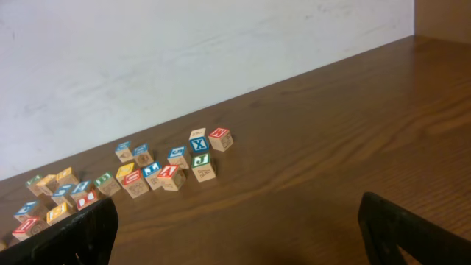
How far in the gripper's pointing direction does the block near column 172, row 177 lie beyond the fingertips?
23.4 cm
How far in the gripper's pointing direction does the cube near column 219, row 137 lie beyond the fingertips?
30.9 cm
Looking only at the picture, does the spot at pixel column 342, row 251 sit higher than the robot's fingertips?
No
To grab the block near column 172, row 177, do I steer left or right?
Left
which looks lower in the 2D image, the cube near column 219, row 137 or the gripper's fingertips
The gripper's fingertips
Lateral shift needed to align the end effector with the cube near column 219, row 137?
Left 2.6 cm
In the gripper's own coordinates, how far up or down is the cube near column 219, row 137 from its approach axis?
Down 11.4 cm
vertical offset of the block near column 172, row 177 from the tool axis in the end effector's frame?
Down 14.8 cm
